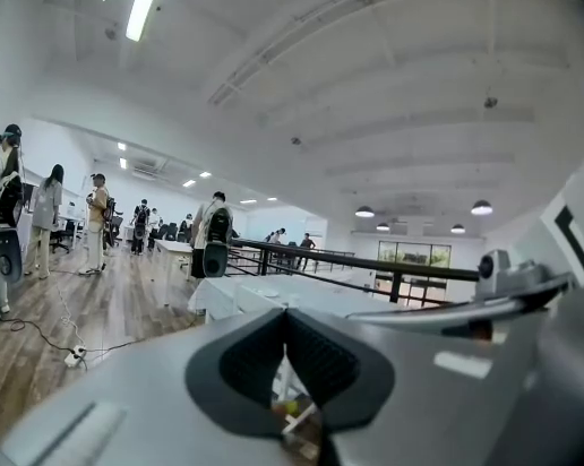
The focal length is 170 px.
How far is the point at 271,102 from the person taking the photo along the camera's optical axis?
99.76 inches

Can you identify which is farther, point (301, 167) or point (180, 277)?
point (301, 167)

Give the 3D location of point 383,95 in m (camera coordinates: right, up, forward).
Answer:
(1.502, 2.178, 2.076)

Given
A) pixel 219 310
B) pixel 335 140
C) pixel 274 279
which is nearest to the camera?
pixel 219 310

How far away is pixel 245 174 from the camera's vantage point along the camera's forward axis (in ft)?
10.444

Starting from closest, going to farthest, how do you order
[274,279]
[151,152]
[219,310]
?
[219,310], [274,279], [151,152]

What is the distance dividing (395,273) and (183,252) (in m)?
2.331

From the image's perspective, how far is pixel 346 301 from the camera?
3.506ft

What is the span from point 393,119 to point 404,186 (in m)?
2.265

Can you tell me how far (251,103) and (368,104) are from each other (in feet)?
6.794

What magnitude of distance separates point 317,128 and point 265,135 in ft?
3.627

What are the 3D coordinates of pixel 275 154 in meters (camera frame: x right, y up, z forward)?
(-0.353, 1.754, 3.532)

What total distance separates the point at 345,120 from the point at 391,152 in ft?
4.462

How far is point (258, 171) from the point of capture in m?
3.364

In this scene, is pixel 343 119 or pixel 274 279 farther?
pixel 343 119

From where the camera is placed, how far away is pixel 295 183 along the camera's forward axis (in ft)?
13.444

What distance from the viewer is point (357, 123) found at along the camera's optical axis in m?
2.811

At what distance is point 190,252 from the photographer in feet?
6.651

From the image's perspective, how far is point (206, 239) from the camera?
1.826 metres

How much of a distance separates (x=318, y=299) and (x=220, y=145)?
9.759 feet

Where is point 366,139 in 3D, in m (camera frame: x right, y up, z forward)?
(1.593, 1.954, 3.160)

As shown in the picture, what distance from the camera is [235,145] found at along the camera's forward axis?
2.892m

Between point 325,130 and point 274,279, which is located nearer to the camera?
point 274,279
